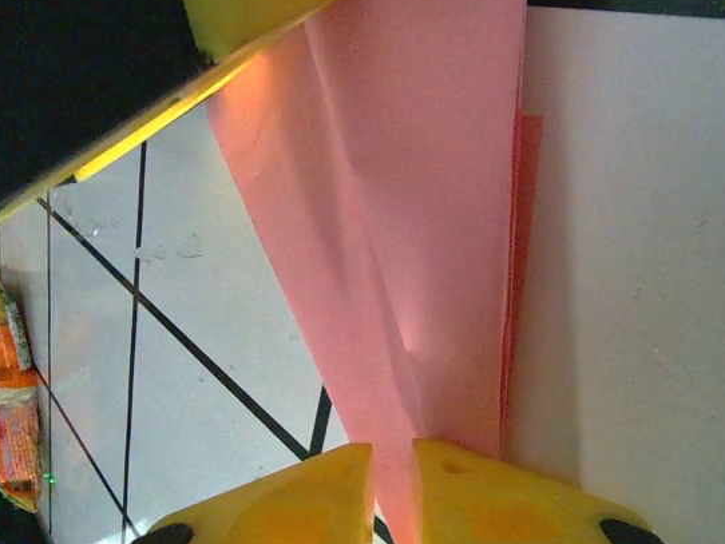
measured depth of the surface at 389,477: 102 mm
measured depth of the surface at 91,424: 236 mm
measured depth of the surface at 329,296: 108 mm
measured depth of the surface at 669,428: 66 mm
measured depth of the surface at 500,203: 78 mm
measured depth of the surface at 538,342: 78 mm
